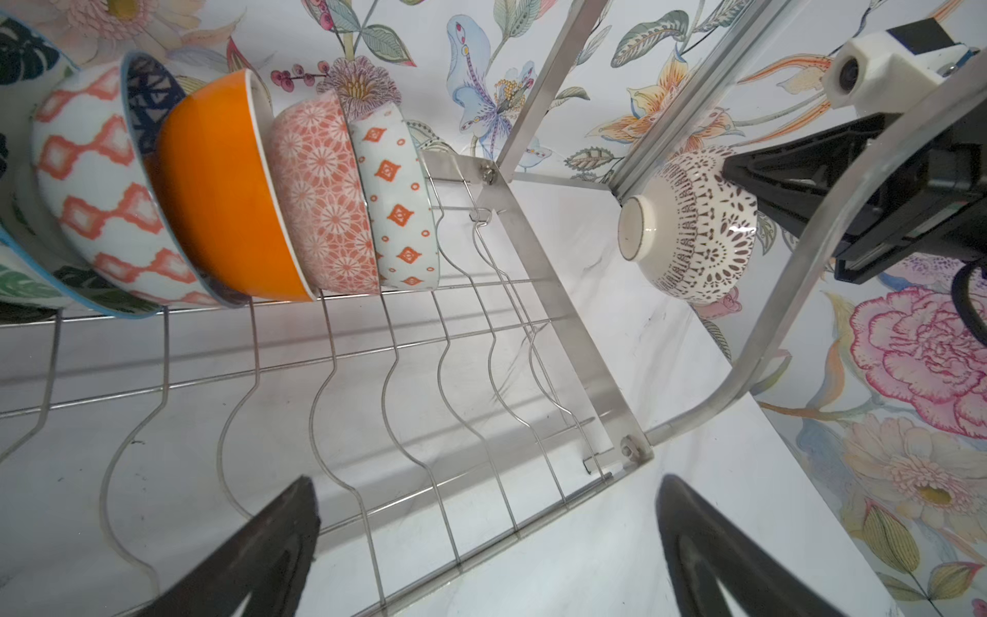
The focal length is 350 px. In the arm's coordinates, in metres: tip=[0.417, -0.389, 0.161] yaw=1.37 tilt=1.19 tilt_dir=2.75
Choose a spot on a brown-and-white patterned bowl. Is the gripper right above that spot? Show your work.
Brown-and-white patterned bowl: pixel (694, 224)
Where the gripper would land: (377, 554)
Offset right in the image ≈ 0.149 m
Offset up in the image ≈ 0.162 m
Image right, in the arm's axes = (cos(yaw), sin(yaw)) = (cos(1.37), sin(1.37)) = (0.199, 0.980)
Image up, in the arm's axes = (-sin(yaw), cos(yaw)) = (-0.980, 0.199)
Move = offset right × image right + offset up × image up = 0.149 × (0.199, 0.980) + 0.162 × (-0.980, 0.199) = (-0.129, 0.178) m
Target = tip + move = (0.417, -0.389) + (-0.129, 0.178) = (0.288, -0.211) m
Distance to move = √((-0.129)² + 0.178²) = 0.220 m
Lined up (within 0.02 m)? 0.220 ≥ 0.02, so no
